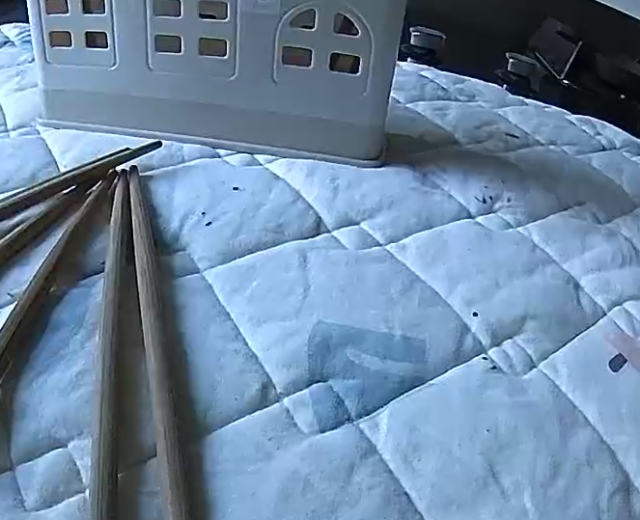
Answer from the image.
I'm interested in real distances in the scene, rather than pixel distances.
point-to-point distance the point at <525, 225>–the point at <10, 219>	23 cm
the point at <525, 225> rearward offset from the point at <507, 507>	14 cm
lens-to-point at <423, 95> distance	42 cm
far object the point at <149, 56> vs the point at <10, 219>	the point at <149, 56>
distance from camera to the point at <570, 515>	15 cm
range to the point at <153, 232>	22 cm
